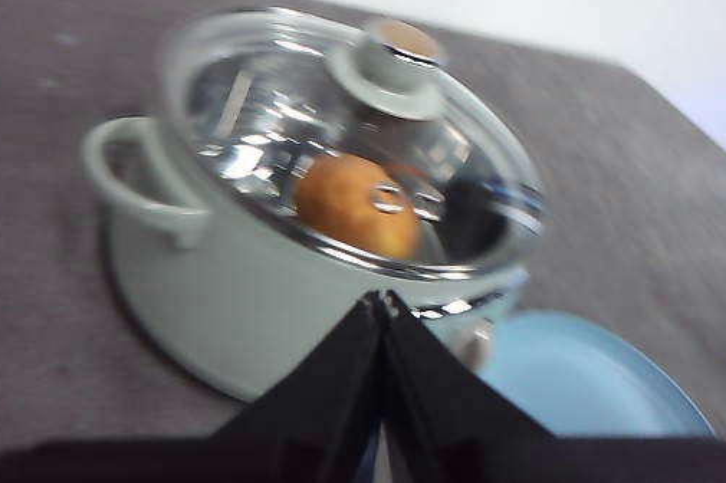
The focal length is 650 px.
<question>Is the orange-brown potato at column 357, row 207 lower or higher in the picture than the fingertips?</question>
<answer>higher</answer>
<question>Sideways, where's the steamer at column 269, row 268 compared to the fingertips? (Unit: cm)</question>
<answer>5.0 cm to the left</answer>
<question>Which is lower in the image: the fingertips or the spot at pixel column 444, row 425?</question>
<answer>the spot at pixel column 444, row 425</answer>
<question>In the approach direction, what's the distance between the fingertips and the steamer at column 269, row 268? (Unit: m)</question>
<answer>0.146 m</answer>
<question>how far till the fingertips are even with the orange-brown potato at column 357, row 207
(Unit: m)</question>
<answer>0.230 m</answer>
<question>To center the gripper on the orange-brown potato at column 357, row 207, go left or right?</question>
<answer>left</answer>
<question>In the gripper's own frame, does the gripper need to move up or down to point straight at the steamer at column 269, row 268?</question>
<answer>down</answer>
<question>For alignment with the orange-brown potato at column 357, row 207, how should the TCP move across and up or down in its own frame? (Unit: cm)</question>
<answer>1.3 cm to the left / 7.4 cm down</answer>
